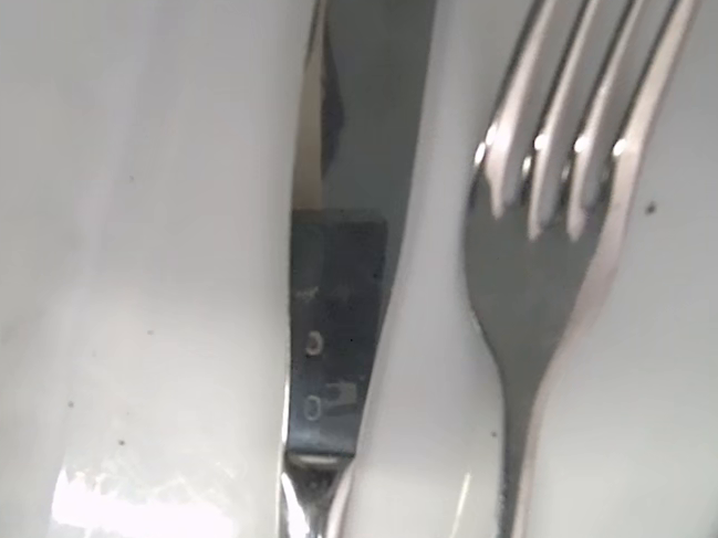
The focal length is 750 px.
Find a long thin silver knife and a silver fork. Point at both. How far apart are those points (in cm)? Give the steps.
Long thin silver knife: pixel (371, 31), depth: about 9.6 cm
Silver fork: pixel (540, 256), depth: about 10.7 cm
Difference across the image: about 3.7 cm
Depth difference = 10.7 - 9.6 = 1.1 cm
Total distance = sqrt(difference across the image^2 + depth difference^2) = sqrt(3.7^2 + 1.1^2) = 3.9 cm
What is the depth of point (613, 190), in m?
0.10
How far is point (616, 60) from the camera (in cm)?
9.7
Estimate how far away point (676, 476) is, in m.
0.12
